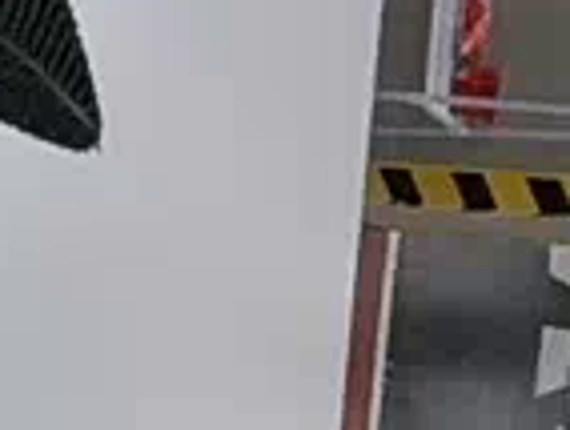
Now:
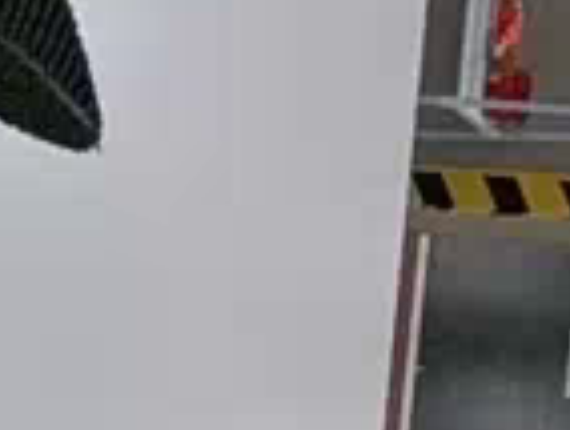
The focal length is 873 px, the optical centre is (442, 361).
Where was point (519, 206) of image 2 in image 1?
[488, 203]
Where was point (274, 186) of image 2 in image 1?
[230, 174]
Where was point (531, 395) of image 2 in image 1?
[503, 394]
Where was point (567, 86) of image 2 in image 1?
[536, 85]
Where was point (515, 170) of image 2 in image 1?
[484, 167]
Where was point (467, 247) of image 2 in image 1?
[438, 244]
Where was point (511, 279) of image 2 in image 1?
[482, 276]
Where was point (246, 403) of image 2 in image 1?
[203, 386]
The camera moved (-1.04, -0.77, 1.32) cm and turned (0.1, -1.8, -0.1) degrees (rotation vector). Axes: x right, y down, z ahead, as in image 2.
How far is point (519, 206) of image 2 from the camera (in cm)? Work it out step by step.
In image 1: (488, 203)
Lens distortion: small
Corrected for the turn = (488, 203) rotated by (-0.1, 1.8, 0.1) degrees = (516, 204)
Shift in x = 516 - 519 = -3 px, too small to triangulate
Depth ≈ 212.5 cm
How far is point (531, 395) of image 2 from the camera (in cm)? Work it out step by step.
In image 1: (503, 394)
Lens distortion: small
Corrected for the turn = (503, 394) rotated by (-0.1, 1.8, 0.1) degrees = (531, 396)
Shift in y = 396 - 395 = 1 px, too small to triangulate
Depth ≈ 552.3 cm
